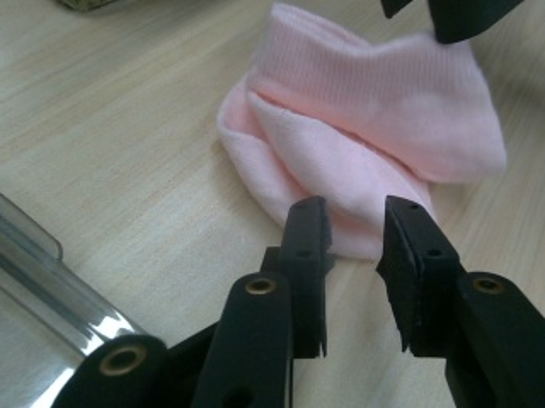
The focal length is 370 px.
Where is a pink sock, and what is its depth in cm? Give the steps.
Position in the image: (358, 119)
Endpoints: (338, 253), (381, 45)
Size in pixels = sqrt((381 - 338)^2 + (253 - 45)^2) = 212 px
Physical size ≈ 6.4 cm
Distance from the camera = focal length * physical size / size in pixels = 370 * 6.4 / 212 = 11.2 cm
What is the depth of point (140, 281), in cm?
10.5
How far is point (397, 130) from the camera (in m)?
0.124
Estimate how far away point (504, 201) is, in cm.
17.1
